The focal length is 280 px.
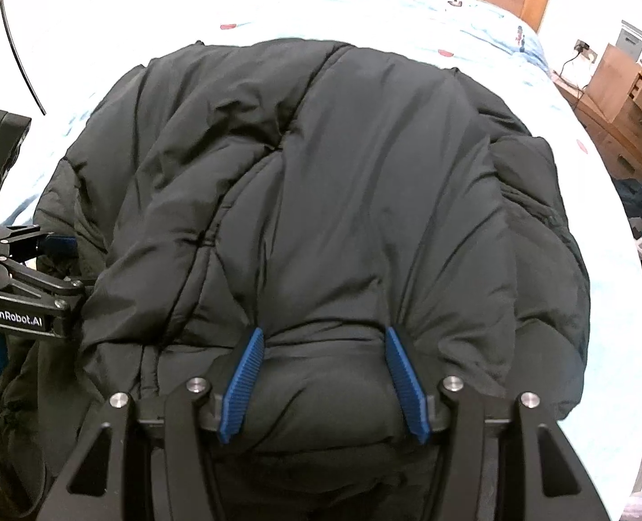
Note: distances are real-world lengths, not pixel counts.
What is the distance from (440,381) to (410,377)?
0.033 ft

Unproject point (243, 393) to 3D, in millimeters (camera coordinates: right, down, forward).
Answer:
(-26, 44, 82)

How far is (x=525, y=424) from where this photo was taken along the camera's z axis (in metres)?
0.051

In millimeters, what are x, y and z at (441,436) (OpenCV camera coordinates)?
(33, 49, 61)

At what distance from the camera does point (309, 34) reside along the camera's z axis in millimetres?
421

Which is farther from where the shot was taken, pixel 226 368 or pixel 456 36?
pixel 456 36

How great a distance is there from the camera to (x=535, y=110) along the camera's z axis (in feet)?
1.139

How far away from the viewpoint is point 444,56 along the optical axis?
1.324ft

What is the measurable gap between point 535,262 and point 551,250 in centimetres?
2.6

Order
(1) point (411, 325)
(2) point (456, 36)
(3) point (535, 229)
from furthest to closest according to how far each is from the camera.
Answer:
(2) point (456, 36), (3) point (535, 229), (1) point (411, 325)

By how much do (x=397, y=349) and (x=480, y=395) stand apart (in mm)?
36

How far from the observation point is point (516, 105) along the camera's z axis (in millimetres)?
340

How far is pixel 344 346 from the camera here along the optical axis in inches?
4.46

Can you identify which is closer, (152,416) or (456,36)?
(152,416)

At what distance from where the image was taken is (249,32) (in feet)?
1.432

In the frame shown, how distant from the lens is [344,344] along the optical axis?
0.114 metres

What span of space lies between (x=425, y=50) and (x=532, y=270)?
1.659 ft
